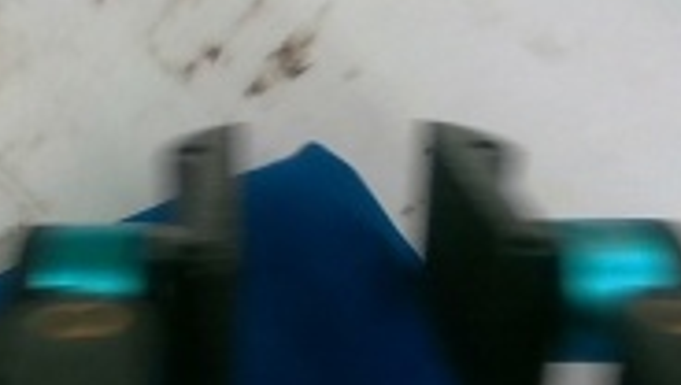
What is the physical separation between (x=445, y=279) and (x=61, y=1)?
0.09 m

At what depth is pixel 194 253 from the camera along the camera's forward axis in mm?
78

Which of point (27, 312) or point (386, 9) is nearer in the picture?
point (27, 312)

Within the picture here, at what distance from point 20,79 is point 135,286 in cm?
7.0

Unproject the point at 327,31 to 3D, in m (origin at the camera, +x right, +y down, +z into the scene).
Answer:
(-0.003, -0.029, 0.144)

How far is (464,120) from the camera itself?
142 mm

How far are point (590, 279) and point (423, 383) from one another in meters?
0.03

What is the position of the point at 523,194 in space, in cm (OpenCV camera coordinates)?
(3.0, 0.0, 13.8)

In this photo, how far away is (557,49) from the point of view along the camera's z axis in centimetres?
15.0

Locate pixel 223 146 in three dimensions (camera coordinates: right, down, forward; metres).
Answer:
(-0.014, -0.006, 0.097)

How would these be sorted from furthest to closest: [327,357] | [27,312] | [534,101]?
[534,101] > [327,357] > [27,312]

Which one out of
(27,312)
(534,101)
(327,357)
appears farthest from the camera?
(534,101)

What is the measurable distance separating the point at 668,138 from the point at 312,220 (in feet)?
0.22

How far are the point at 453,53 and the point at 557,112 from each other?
21mm

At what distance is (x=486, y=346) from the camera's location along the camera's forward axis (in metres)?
0.09

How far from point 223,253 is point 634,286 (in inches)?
1.55

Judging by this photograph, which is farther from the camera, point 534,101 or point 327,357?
point 534,101

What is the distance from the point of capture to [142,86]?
134mm

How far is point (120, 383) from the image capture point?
0.207ft

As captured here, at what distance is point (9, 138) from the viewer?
0.13m

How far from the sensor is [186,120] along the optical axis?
13.3 centimetres

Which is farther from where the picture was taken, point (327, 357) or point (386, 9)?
point (386, 9)

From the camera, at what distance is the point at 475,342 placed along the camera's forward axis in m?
0.09
